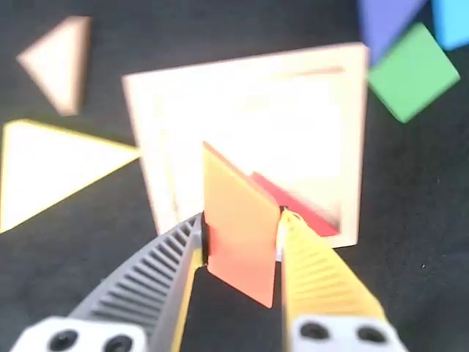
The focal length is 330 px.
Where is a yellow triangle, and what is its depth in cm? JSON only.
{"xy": [49, 161], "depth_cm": 18.1}
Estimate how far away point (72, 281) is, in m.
0.218
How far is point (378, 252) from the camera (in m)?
0.210
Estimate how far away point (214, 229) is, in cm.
12.5
